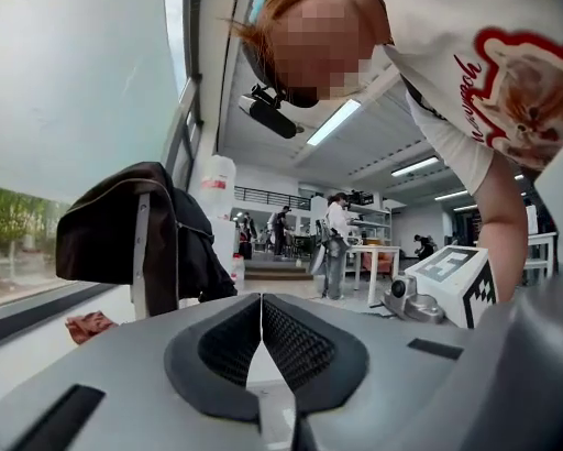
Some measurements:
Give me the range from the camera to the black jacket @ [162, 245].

Approximately 9.0 inches.

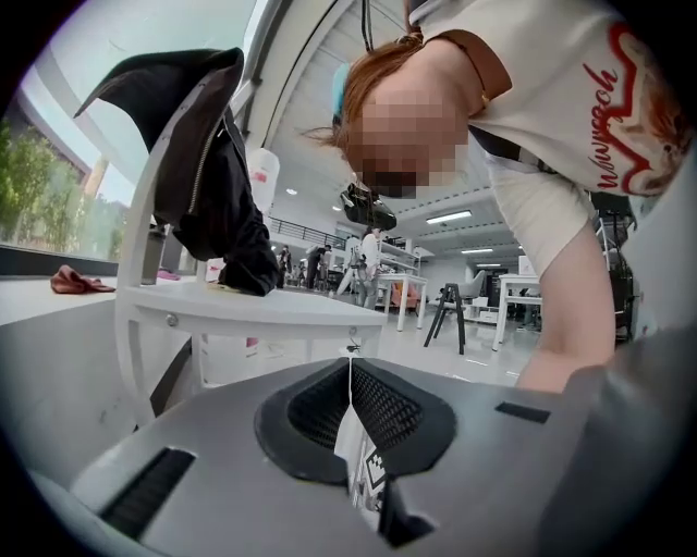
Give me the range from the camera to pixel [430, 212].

Approximately 168.7 inches.

